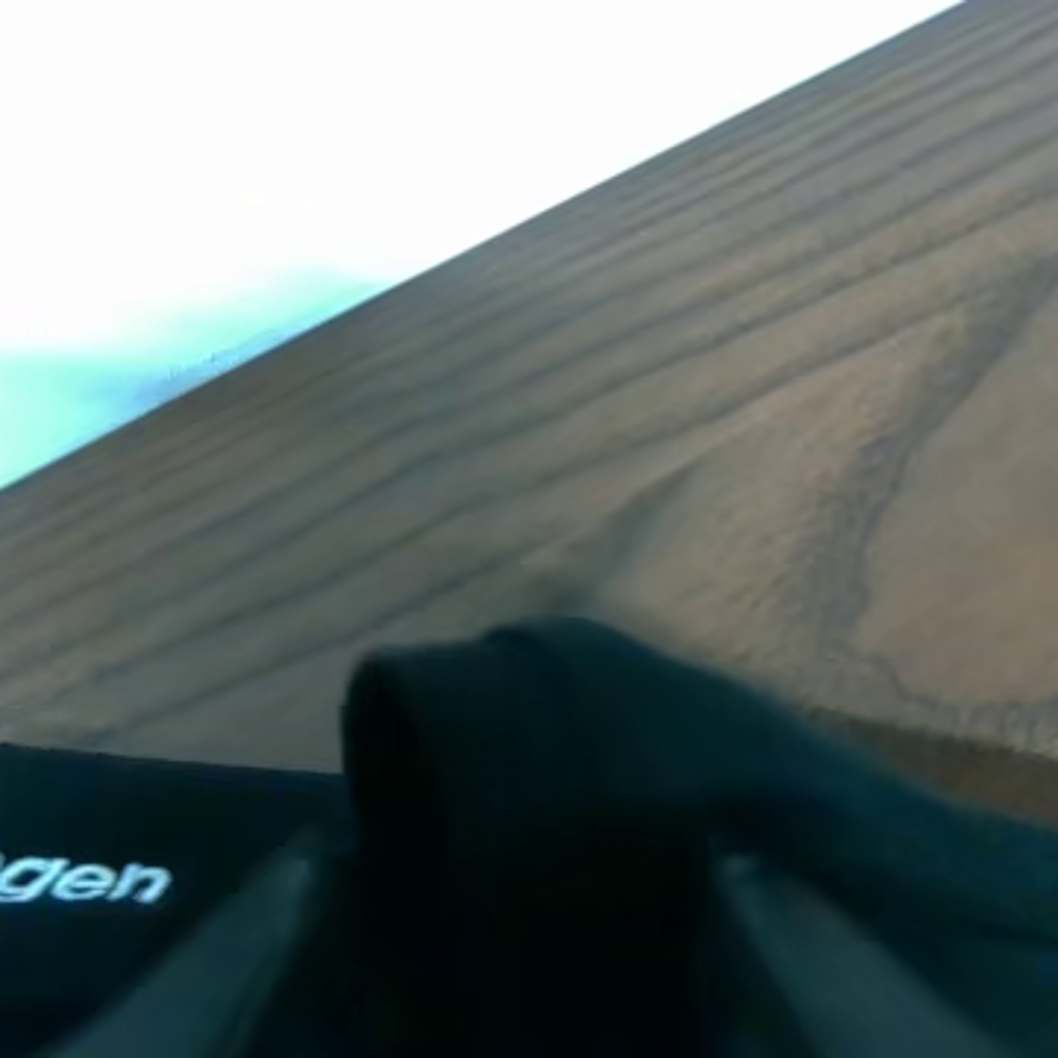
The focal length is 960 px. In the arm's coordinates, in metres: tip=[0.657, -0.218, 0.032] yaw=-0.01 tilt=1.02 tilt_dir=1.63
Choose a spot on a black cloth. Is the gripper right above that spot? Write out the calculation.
Black cloth: at (621, 877)
Spot straight below the gripper: (517, 868)
Gap right in the image: about 0.011 m
Gap up in the image: about -0.001 m
Image right, in the arm's axes = (cos(yaw), sin(yaw)) = (cos(-0.01), sin(-0.01)) = (1.000, -0.010)
Image up, in the arm's axes = (-sin(yaw), cos(yaw)) = (0.010, 1.000)
Move = gap right * image right + gap up * image up = 0.011 * (1.000, -0.010) + (-0.001) * (0.010, 1.000) = (0.011, -0.001) m
Goal = tip + move = (0.657, -0.218) + (0.011, -0.001) = (0.668, -0.219) m
Distance to move = sqrt(0.011^2 + (-0.001)^2) = 0.011 m
Lined up (within 0.02 m)? 0.011 < 0.02, so yes
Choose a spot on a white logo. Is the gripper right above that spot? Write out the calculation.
White logo: at (22, 880)
Spot straight below the gripper: (517, 868)
Gap right in the image: about -0.058 m
Gap up in the image: about 0.002 m
Image right, in the arm's axes = (cos(yaw), sin(yaw)) = (cos(-0.01), sin(-0.01)) = (1.000, -0.010)
Image up, in the arm's axes = (-sin(yaw), cos(yaw)) = (0.010, 1.000)
Move = gap right * image right + gap up * image up = -0.058 * (1.000, -0.010) + 0.002 * (0.010, 1.000) = (-0.058, 0.003) m
Goal = tip + move = (0.657, -0.218) + (-0.058, 0.003) = (0.599, -0.215) m
Distance to move = sqrt((-0.058)^2 + 0.003^2) = 0.058 m
Lined up (within 0.02 m)? 0.058 >= 0.02, so no
